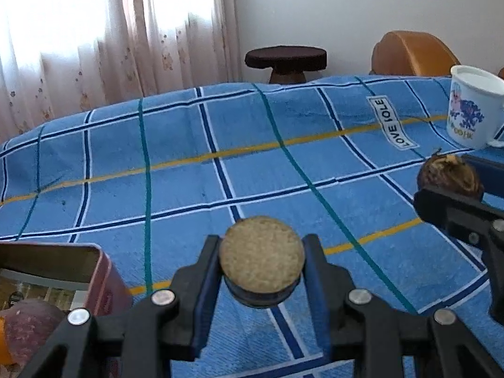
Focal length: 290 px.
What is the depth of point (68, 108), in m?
0.956
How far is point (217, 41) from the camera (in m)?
1.978
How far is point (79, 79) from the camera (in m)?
0.959
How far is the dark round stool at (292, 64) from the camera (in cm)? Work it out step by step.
Real size ≈ 56.9 cm
Edges: (246, 64), (326, 64)
Size in pixels = 326 - 246 = 80 px
Depth = focal length * real size / size in pixels = 290 * 56.9 / 80 = 206.3 cm
